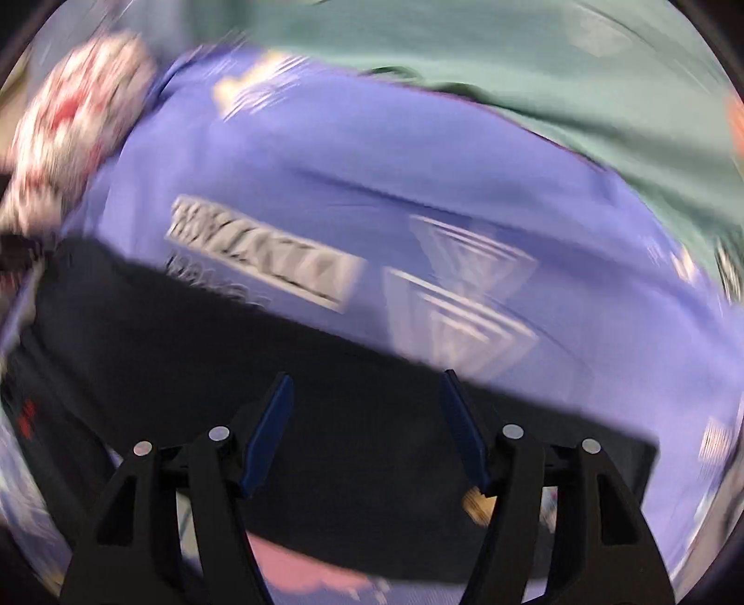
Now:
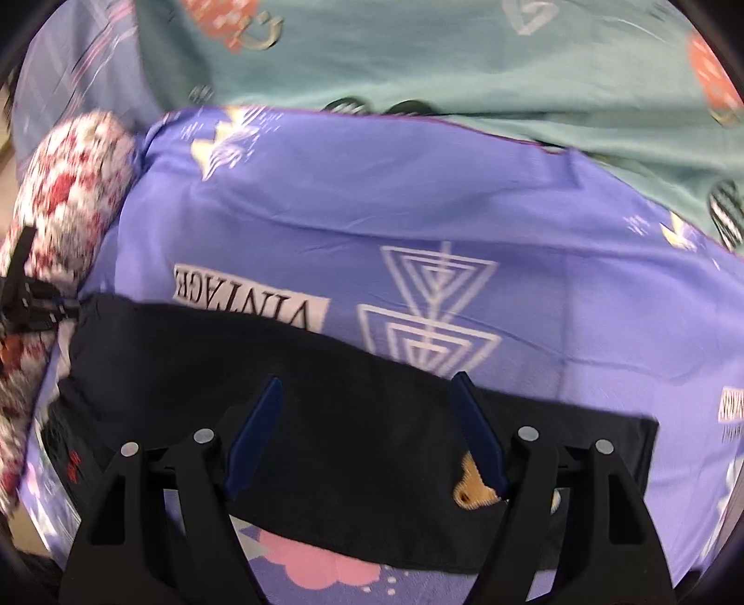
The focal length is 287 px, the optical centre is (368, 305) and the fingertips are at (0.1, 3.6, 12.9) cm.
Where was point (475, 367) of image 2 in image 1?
[512, 364]
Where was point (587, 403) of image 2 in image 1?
[604, 416]
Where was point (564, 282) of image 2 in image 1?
[592, 288]
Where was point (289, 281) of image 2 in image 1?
[313, 232]
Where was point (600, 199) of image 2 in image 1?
[627, 219]
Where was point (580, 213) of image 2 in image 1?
[611, 227]
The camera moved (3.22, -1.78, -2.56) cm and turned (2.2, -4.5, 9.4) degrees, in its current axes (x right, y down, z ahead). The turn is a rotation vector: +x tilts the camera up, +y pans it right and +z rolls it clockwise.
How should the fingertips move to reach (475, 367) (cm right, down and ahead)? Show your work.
Match in image 1: (512, 364)
Lens distortion: too large to triangulate
Depth ≈ 18.4 cm
Right of the camera ≈ 7.3 cm
Down from the camera ≈ 4.3 cm
Offset = (right, down, depth) − fingertips = (7.3, 4.3, 18.4) − (0.1, 3.6, 12.9) = (7.2, 0.7, 5.5) cm
Between the fingers? no
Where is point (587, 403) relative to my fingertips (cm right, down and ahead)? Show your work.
Match in image 1: (604, 416)
Lens distortion: too large to triangulate
Depth ≈ 15.8 cm
Right of the camera ≈ 16.3 cm
Down from the camera ≈ 7.3 cm
Offset = (right, down, depth) − fingertips = (16.3, 7.3, 15.8) − (0.1, 3.6, 12.9) = (16.2, 3.7, 2.9) cm
Between the fingers? no
